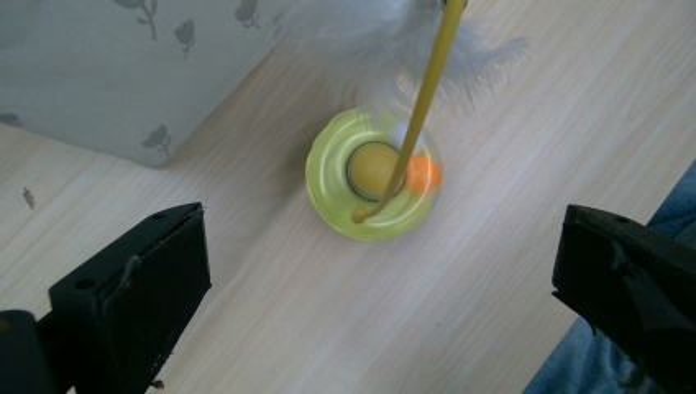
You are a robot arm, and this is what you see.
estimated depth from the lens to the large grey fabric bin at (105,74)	6.0in
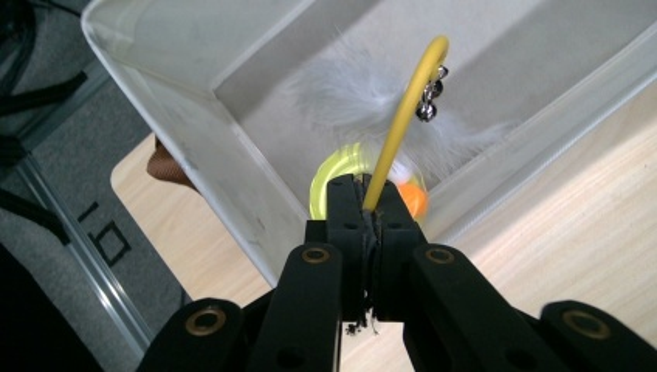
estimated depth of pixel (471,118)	14.8in
